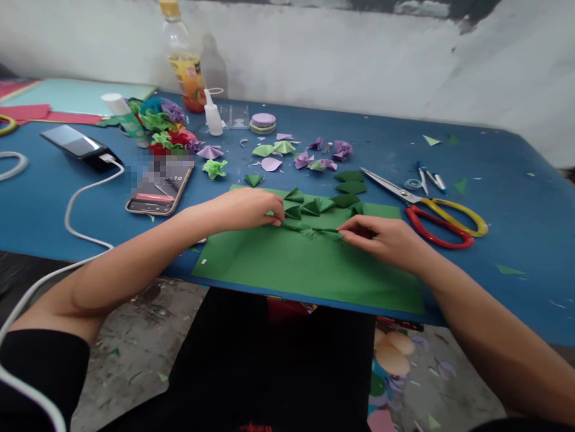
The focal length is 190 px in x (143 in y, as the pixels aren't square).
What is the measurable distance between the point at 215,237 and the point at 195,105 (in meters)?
0.43

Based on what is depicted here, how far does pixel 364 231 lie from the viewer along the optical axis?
28.4 centimetres

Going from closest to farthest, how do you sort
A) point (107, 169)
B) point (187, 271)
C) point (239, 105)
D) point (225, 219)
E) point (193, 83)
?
point (225, 219) → point (187, 271) → point (107, 169) → point (193, 83) → point (239, 105)

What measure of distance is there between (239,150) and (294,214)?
0.22 meters

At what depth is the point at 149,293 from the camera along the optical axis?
86.2 cm

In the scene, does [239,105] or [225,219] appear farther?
[239,105]

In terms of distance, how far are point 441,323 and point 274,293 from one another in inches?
7.98

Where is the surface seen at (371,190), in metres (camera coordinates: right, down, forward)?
(0.149, -0.061, 0.373)

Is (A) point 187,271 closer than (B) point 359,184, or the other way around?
(A) point 187,271

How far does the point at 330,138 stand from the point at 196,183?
12.72 inches

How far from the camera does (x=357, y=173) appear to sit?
0.39 m

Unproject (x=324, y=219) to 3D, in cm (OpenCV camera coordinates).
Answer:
(5.8, 0.9, 32.0)

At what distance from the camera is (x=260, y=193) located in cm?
23.2

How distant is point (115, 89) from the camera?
1.499 feet

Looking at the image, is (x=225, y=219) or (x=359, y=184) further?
(x=359, y=184)

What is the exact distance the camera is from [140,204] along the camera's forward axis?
0.890 ft

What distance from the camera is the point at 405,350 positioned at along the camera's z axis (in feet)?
2.86

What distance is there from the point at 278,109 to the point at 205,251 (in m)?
0.51

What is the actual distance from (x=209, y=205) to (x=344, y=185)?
0.25 meters

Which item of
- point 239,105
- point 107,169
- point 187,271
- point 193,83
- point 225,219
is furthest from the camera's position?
point 239,105

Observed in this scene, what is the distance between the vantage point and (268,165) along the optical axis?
367 mm

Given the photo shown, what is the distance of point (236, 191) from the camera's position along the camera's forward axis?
23.2cm

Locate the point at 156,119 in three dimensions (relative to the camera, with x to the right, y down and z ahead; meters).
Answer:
(-0.242, -0.236, 0.313)
